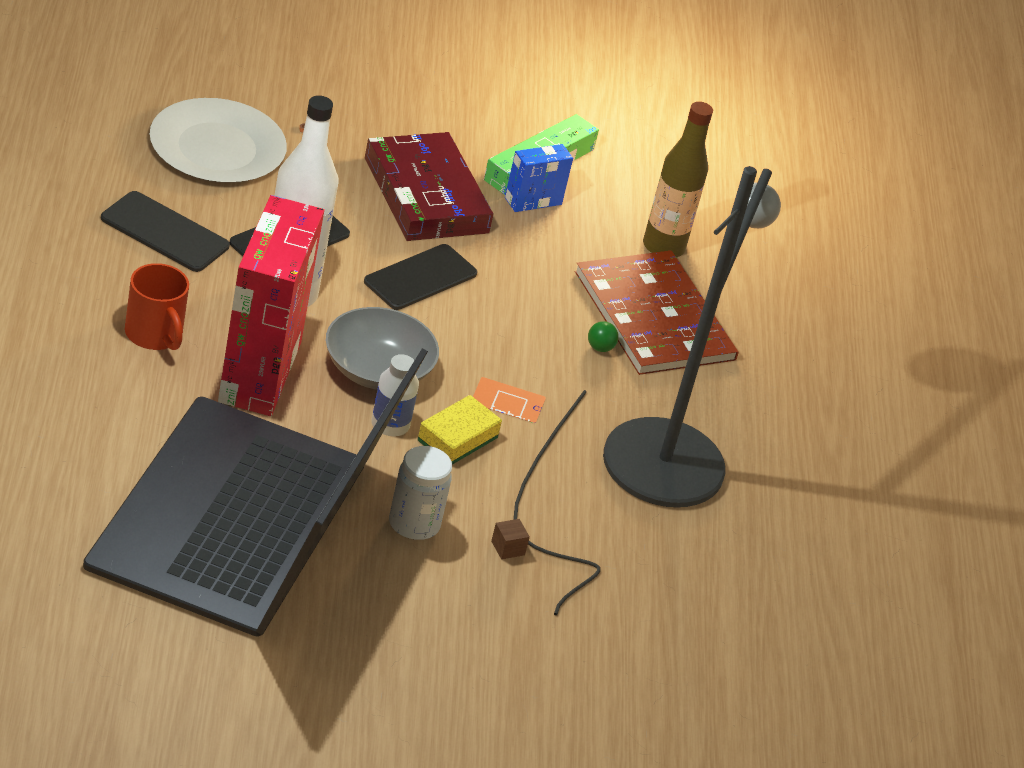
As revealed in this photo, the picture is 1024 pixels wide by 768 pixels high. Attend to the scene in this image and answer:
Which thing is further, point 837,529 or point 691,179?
point 691,179

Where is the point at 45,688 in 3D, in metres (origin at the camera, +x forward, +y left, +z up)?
(3.150, 0.508, -0.332)

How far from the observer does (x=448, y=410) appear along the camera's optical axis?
11.677 ft

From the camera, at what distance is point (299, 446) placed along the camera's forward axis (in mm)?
3491

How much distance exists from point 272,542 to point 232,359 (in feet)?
0.847

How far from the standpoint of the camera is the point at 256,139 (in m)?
3.939

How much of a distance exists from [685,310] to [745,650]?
59.4 cm

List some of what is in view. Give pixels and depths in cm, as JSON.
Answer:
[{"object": "box", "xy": [428, 186], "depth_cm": 388.2}, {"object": "phone", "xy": [165, 231], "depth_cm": 375.4}]

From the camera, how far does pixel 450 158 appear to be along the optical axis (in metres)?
3.937

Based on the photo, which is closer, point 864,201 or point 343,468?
point 343,468

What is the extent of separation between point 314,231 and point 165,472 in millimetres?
340

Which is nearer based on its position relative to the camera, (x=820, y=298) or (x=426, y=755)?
(x=426, y=755)

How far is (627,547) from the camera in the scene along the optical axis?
3.481 metres

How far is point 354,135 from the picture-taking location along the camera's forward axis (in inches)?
157.32

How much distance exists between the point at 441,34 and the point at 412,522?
1058 mm

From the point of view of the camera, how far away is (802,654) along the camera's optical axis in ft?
11.151

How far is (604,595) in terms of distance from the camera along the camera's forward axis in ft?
11.196

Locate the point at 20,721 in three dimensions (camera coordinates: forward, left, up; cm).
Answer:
(310.9, 52.8, -36.3)
